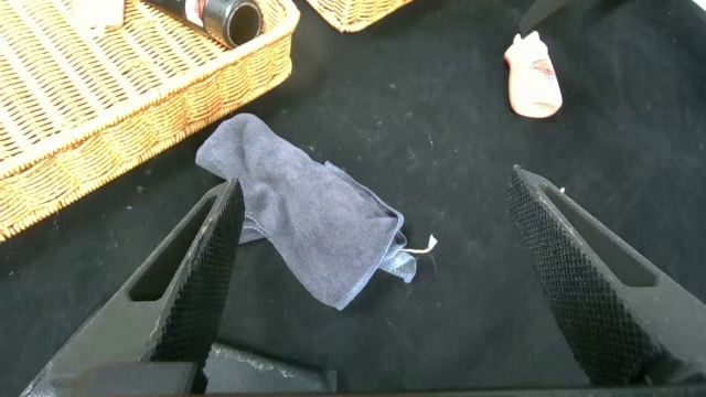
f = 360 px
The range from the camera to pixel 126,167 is 28.7 centimeters.
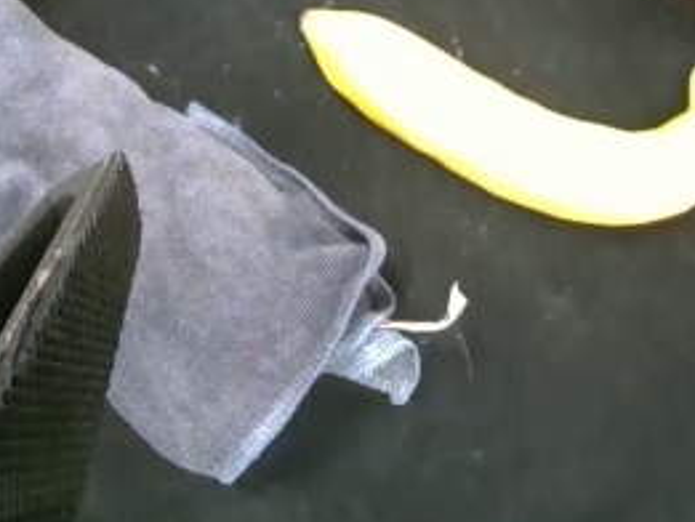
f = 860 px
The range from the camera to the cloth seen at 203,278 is 24.4 centimeters.
